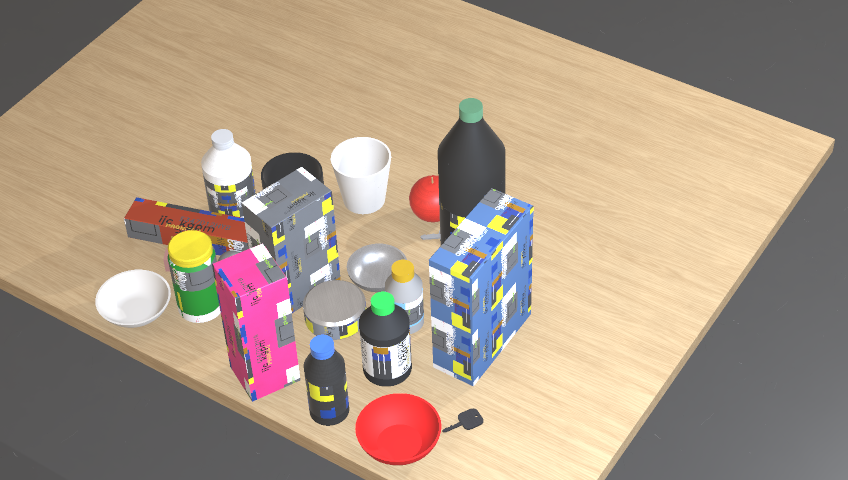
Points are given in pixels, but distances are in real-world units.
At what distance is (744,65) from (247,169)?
1.758 m

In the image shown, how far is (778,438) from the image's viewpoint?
300.6cm

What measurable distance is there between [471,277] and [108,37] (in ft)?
3.180

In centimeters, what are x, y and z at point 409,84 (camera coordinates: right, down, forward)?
(-2.3, -24.4, 258.7)

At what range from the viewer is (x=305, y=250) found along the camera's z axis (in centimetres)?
220.0

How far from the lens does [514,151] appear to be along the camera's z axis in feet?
8.108

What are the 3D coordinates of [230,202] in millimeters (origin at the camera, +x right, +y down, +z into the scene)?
(-274, -53, 2330)

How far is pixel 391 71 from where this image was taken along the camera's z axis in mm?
2611

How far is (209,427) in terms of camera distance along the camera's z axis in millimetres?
3065

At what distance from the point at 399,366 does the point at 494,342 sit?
0.130 metres

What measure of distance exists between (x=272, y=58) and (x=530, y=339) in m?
0.718

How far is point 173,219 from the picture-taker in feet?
7.664

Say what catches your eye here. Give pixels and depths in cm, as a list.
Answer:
- bowl [373,266]: 230.9 cm

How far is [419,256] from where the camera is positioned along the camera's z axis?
2.325m

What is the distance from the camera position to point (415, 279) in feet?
7.139

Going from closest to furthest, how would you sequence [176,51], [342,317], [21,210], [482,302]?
[482,302], [342,317], [21,210], [176,51]

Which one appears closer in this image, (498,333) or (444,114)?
(498,333)

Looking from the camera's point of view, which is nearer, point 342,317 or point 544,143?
point 342,317
